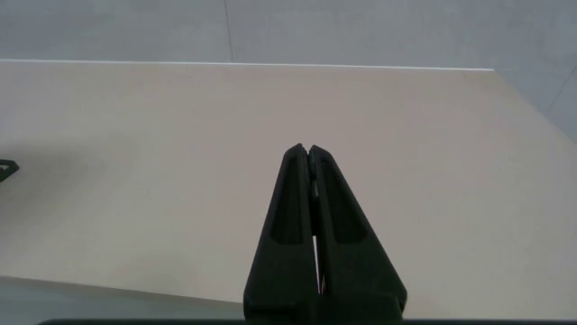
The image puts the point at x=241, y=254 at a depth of 32.7 centimetres.
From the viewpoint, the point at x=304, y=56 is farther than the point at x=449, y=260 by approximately 40.4 centimetres.
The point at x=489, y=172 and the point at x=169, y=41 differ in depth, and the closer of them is the point at x=489, y=172.
